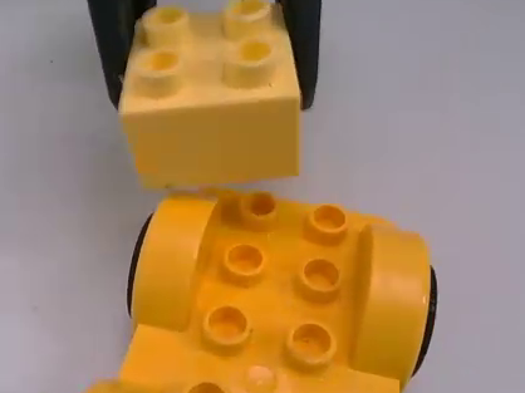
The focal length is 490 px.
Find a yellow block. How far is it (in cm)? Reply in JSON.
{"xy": [209, 109], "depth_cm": 8.7}
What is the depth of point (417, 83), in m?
0.187
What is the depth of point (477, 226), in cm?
14.3
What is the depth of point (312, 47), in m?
0.098
